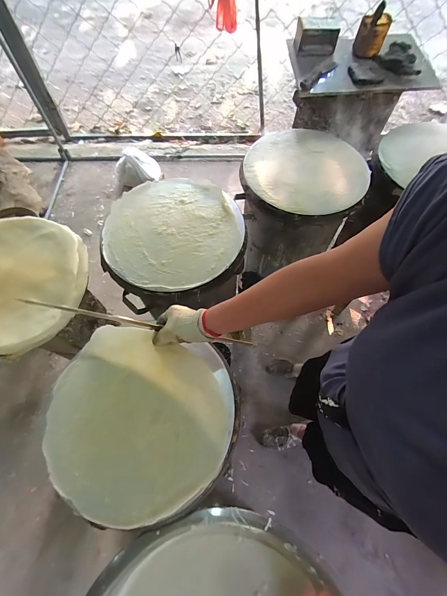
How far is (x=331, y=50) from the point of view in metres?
1.028

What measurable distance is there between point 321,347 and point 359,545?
842 mm

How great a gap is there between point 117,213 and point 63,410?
53.0 cm

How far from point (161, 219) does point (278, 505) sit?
1265 mm

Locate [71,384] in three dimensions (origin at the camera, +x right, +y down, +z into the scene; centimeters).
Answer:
(-33.6, 19.2, 61.7)

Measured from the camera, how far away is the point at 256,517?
0.557 m

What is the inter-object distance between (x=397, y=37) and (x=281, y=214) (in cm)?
91.7

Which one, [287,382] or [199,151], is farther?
[199,151]

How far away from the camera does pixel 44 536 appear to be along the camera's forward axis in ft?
3.850

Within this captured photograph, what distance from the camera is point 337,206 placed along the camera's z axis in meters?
0.826

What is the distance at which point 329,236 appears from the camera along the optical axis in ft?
3.163

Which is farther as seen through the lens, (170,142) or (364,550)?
(170,142)

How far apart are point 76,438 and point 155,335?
259 mm

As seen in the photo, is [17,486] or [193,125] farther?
[193,125]

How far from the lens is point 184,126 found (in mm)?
2539

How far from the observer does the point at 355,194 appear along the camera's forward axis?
0.853 m

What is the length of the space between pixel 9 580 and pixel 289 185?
178.8cm

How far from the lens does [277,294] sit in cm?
45.5

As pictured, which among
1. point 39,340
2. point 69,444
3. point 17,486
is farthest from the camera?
point 17,486

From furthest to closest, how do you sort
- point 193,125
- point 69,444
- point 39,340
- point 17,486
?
point 193,125 > point 17,486 > point 39,340 > point 69,444

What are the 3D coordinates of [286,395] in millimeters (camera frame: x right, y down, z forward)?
(313, 485, 1374)

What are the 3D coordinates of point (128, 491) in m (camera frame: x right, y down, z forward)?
(-0.177, 0.360, 0.516)

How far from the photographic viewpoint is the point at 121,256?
2.429 ft
